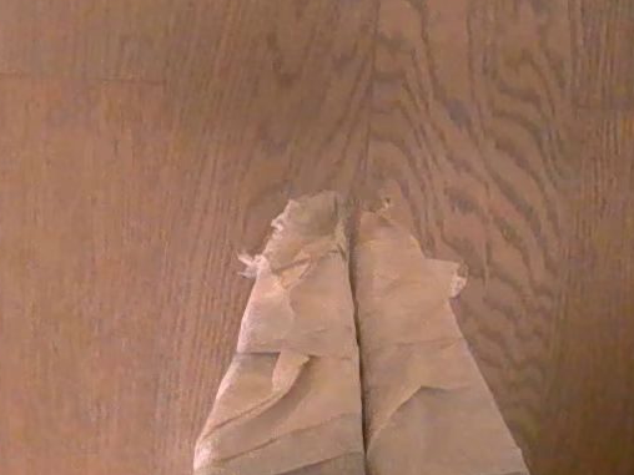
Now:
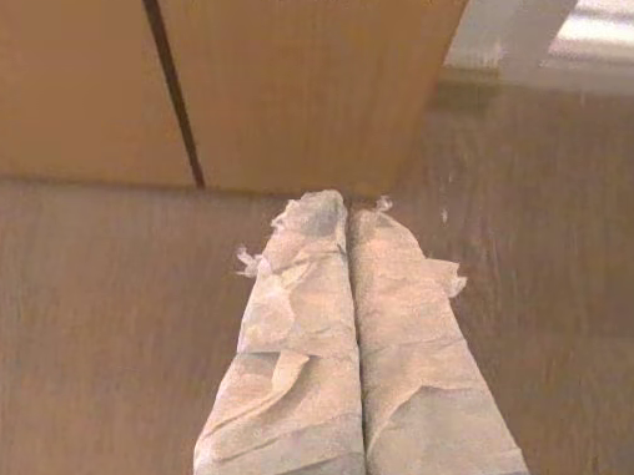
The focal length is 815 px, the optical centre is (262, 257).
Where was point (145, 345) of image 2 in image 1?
[121, 148]
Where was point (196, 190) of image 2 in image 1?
out of view
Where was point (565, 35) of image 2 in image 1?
out of view
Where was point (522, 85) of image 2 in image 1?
out of view
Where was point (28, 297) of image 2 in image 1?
out of view
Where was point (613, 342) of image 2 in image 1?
out of view
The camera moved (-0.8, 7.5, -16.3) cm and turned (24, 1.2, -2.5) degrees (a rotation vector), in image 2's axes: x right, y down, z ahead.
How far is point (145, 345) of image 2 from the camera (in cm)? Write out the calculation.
Match in image 1: (121, 148)
Lens distortion: small
With the camera's turn undone = (121, 148) rotated by (-24, -1.2, 2.5) degrees = (96, 490)
Disparity in y = 490 − 345 = 145 px
Pixels from centre = 490 − 257 = 233 px
Depth = (focal length × move down − pixels from centre × move ahead) / disparity = (815 × 7.5 − 233 × (-16.3)) / 145 = (6112.5 − (-3797.9)) / 145 = 9910.4 / 145 = 68.3 cm
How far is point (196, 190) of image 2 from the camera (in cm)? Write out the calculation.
Match in image 1: out of view, so can't triangulate
Depth by eye ≈ 71.4 cm
